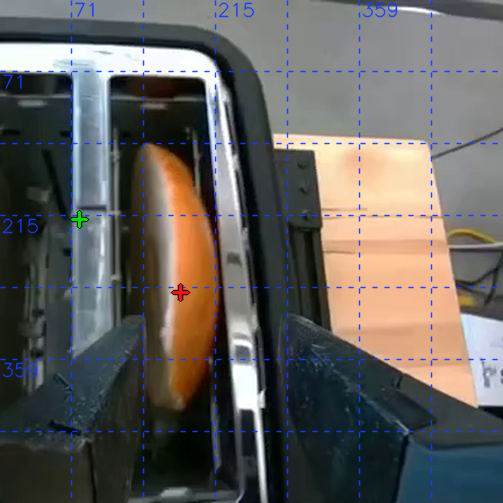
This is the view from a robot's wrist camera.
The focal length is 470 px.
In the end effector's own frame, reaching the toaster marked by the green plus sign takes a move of 4.8 cm left, 1.1 cm up and 6.7 cm forward.
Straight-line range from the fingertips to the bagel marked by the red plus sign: 5.1 cm.
